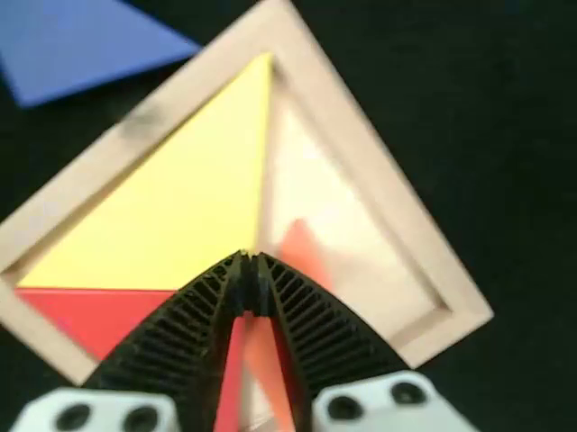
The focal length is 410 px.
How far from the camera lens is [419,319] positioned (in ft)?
0.476

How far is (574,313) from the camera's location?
14.9 centimetres

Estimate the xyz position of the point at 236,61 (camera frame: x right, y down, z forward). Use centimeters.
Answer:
(-1.3, -4.1, 11.4)

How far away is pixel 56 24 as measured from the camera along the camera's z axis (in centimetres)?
10.7

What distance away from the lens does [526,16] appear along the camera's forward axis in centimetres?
11.7

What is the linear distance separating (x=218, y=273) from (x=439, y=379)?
0.317 feet

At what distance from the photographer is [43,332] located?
0.134m

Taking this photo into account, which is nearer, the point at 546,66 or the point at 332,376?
the point at 332,376

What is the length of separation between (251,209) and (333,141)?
0.032 metres

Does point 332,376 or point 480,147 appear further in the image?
point 480,147

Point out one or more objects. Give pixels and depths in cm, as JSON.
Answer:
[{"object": "large yellow triangle", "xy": [180, 207], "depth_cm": 12.7}, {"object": "square wooden tray", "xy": [361, 153], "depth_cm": 12.3}, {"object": "large red triangle", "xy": [81, 315], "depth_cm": 13.3}]

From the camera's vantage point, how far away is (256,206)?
0.421ft

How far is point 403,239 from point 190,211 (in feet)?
0.225

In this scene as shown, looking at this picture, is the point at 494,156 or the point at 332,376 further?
the point at 494,156

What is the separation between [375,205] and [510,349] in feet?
0.261

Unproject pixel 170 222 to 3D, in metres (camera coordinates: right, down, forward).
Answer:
(-0.035, 0.004, 0.128)

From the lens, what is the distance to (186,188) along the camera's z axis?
4.92 inches

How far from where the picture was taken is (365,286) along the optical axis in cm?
14.2
